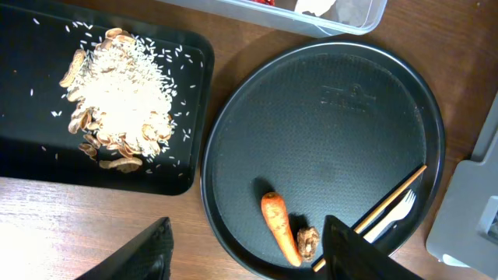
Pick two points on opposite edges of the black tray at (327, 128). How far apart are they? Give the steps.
Real span ≈ 35.5 cm
Opposite edges: (203, 200), (440, 116)
Apparent span = √((440 - 203)² + (200 - 116)²) = 251 px
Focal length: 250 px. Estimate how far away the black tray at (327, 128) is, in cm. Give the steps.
Depth = focal length · real span / apparent span = 250 · 35.5 / 251 = 35.4 cm
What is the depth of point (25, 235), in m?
0.321
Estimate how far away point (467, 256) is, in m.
0.369
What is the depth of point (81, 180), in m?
0.289
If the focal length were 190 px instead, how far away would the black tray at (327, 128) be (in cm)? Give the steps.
Depth = focal length · real span / apparent span = 190 · 35.5 / 251 = 26.9 cm
